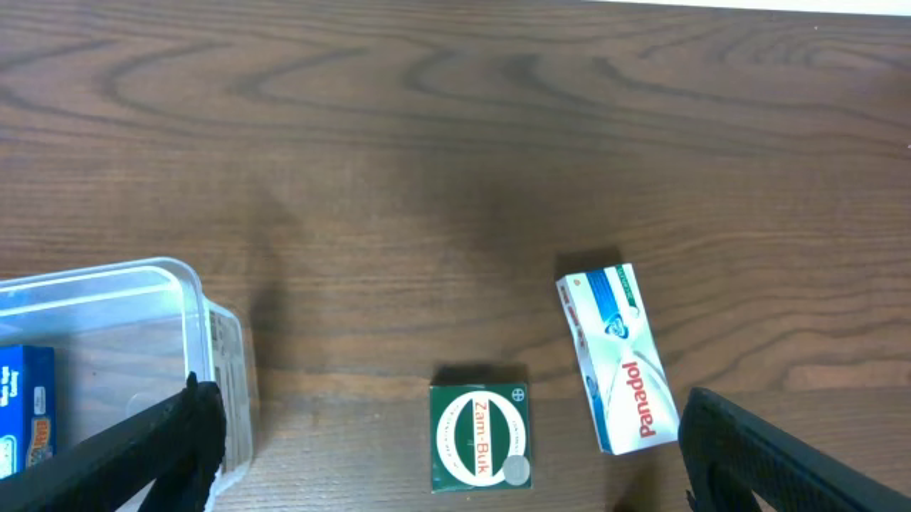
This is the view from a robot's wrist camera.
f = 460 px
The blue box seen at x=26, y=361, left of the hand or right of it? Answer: left
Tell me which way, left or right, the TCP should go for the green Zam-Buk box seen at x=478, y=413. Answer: right
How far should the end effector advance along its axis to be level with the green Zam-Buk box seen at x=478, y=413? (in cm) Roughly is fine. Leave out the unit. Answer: 15
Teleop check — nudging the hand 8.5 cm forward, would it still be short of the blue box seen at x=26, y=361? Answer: yes
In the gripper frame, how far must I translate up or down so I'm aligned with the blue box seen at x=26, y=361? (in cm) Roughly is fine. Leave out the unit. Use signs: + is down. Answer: 10
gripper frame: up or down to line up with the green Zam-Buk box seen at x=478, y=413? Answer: down
